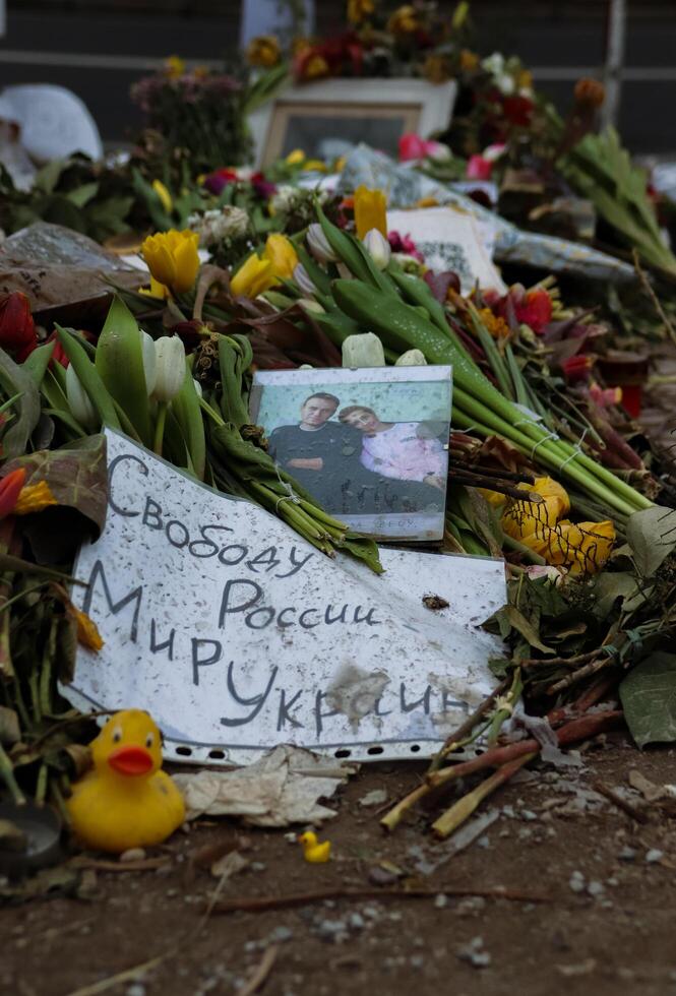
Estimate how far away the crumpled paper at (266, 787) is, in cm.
184.7
